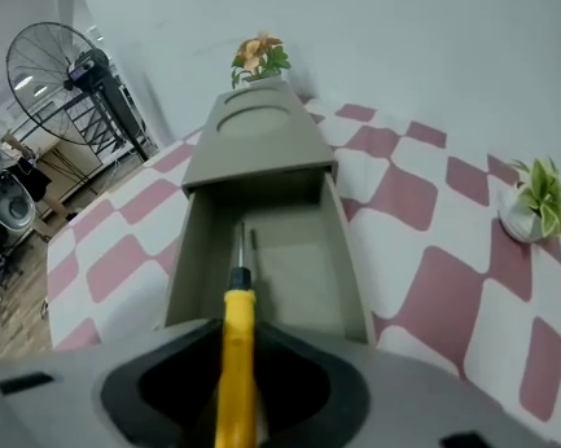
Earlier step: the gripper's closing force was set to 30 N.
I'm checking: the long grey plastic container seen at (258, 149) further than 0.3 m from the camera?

no

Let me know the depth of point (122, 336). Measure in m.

0.124

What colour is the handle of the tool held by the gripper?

The handle is yellow.

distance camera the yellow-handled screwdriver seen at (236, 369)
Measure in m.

0.082

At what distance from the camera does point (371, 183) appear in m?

0.208

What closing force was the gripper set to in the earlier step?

30 N

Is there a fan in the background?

Yes, there is

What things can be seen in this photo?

Screwdriver, open box, checkered tablecloth, two potted plants, fan

